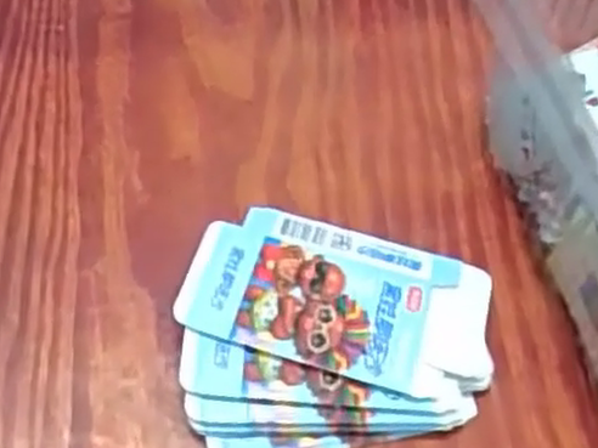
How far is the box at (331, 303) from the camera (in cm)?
44.1
